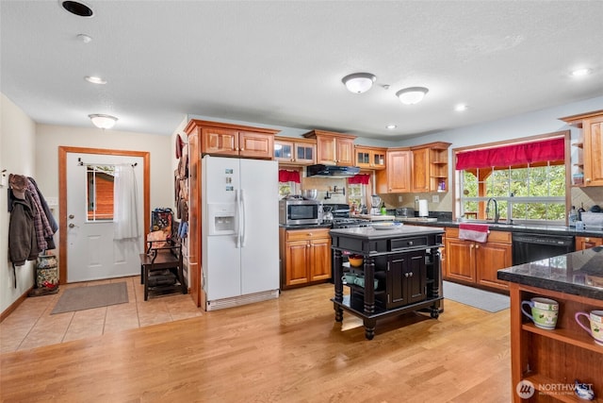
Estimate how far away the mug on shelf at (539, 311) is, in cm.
138.8
